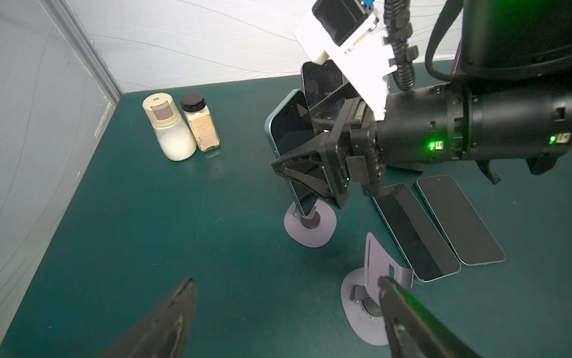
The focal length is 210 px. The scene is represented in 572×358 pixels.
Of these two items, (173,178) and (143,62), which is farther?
(143,62)

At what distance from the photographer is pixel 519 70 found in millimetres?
108

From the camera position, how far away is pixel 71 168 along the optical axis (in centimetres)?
42.8

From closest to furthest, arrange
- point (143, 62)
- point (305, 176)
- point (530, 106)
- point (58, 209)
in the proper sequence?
1. point (530, 106)
2. point (305, 176)
3. point (58, 209)
4. point (143, 62)

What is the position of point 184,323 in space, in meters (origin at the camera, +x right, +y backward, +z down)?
(-0.042, -0.088, 0.056)

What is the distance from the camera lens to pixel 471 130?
135mm

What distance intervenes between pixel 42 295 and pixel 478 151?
514mm

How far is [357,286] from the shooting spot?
284 millimetres

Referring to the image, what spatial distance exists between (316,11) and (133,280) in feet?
1.22

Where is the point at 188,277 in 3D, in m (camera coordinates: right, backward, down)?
(-0.139, -0.299, 0.130)

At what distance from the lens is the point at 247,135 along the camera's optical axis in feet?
1.54

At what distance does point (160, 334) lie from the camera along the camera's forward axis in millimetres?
72

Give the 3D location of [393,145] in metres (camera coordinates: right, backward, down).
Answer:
(0.085, -0.162, -0.025)

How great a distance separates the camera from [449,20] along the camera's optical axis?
13.0cm

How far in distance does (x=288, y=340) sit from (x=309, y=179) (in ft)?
0.63

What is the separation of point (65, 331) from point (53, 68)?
46.5cm

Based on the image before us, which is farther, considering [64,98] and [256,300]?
[64,98]

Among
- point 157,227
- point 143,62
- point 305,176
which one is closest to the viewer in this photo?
point 305,176

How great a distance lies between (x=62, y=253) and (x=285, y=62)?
2.046ft

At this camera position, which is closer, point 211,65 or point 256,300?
point 256,300

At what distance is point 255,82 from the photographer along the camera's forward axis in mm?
604

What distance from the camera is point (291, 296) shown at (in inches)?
11.19

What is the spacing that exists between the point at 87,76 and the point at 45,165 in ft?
0.82
